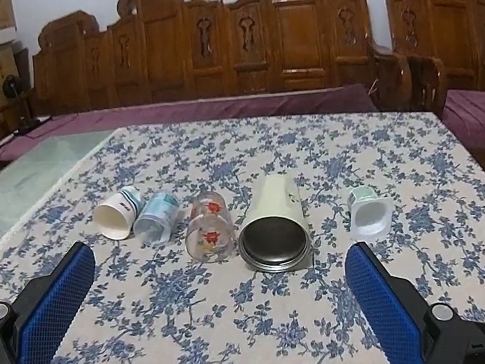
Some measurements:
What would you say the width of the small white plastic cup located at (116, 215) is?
6.3 centimetres
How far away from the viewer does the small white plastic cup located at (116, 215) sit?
47.9 centimetres
